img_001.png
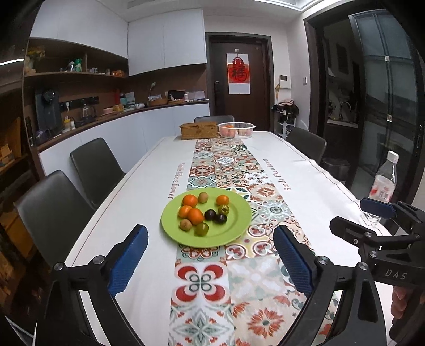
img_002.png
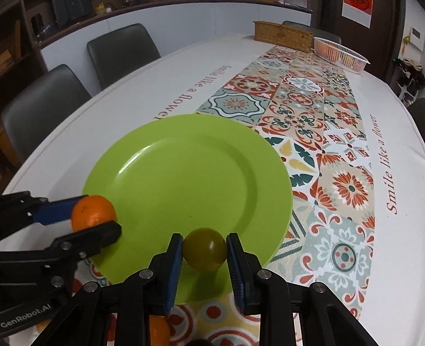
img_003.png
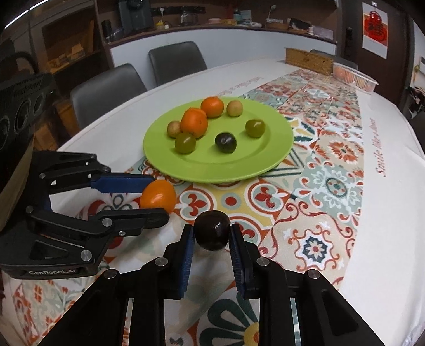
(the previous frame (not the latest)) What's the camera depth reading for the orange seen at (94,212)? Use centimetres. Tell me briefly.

It's about 12.3 cm away.

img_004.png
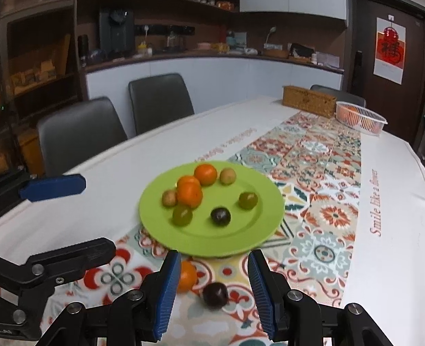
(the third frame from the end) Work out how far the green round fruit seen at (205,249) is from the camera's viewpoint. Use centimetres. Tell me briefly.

It's roughly 10.5 cm from the lens.

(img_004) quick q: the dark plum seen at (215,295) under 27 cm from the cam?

Yes.

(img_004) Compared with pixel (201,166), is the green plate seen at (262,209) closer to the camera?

Yes.

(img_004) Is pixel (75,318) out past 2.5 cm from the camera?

Yes.

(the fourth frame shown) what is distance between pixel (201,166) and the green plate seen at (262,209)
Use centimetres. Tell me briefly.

12.9 cm

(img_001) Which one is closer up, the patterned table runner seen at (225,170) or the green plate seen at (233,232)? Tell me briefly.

Closer: the green plate

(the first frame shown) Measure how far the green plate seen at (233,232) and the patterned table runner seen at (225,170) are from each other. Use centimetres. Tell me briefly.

About 34.4 cm, straight-line.

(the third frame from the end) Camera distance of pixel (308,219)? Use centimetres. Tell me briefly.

17.1 cm or so.

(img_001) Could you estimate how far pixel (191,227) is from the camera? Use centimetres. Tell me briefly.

37.3 cm from the camera.

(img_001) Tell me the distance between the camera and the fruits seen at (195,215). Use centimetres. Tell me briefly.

Somewhere near 36.3 cm.

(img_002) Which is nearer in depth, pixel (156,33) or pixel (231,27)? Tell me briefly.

It's pixel (156,33).

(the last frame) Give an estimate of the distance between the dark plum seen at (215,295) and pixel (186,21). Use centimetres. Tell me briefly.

About 212.1 cm.

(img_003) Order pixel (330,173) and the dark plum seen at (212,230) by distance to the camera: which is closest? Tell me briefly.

The dark plum seen at (212,230) is in front.

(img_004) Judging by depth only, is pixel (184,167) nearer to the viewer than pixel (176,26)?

Yes.

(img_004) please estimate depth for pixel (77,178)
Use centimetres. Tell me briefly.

Depth: 14.9 cm.

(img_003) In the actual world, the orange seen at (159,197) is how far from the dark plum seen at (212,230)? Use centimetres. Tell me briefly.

Somewhere around 5.0 cm.

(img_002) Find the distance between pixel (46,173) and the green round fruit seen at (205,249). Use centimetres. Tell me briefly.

31.0 cm

